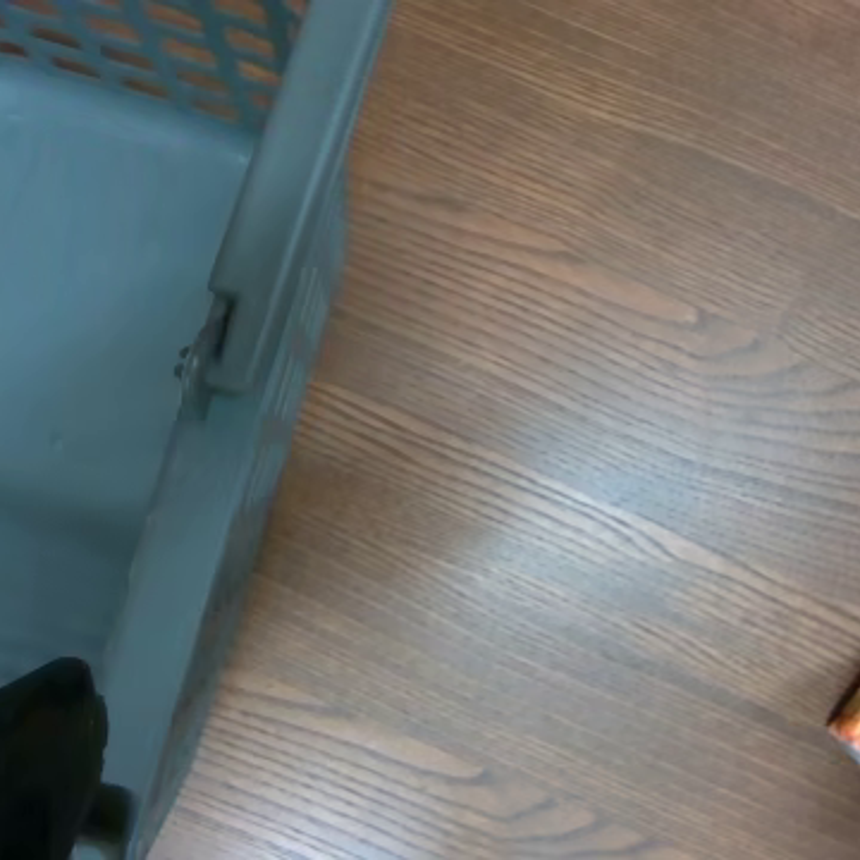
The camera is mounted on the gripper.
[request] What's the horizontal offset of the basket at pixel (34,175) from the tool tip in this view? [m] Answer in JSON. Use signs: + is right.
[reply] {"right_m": -0.239}
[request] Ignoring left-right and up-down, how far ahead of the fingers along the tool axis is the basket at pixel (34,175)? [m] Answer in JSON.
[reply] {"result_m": 0.354}
